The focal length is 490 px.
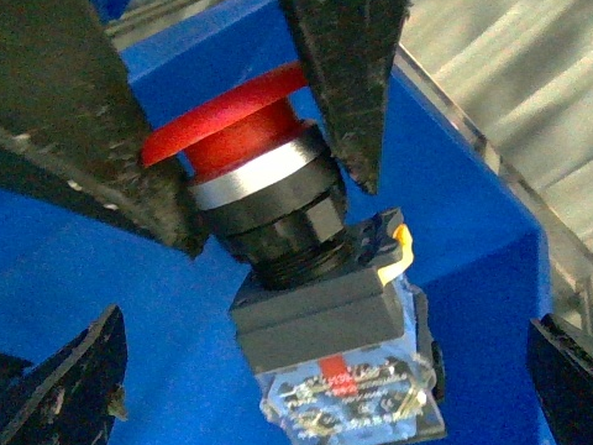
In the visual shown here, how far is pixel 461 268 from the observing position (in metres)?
0.572

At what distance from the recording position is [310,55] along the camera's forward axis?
67mm

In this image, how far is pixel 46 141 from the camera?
72 millimetres

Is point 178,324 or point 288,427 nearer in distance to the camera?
point 288,427

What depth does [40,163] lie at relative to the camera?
7.0 centimetres

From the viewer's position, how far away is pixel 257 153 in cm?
8.2

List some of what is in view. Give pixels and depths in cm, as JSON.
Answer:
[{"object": "red button", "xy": [308, 287], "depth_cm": 9.1}]

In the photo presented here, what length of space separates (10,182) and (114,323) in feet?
0.110

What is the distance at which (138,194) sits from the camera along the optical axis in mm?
87

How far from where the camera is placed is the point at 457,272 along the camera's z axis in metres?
0.574

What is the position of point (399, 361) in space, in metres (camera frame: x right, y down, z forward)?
(0.020, 0.026, 0.094)

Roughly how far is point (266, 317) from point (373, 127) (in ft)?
0.135

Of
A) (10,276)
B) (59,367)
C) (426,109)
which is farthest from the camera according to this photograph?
(426,109)

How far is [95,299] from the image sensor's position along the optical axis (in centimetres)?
35.0

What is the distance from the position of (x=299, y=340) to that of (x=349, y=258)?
0.019 m

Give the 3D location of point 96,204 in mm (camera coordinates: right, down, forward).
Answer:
(-33, -3, 81)

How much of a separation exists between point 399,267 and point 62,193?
0.059 m

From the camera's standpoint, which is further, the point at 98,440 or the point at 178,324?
the point at 178,324
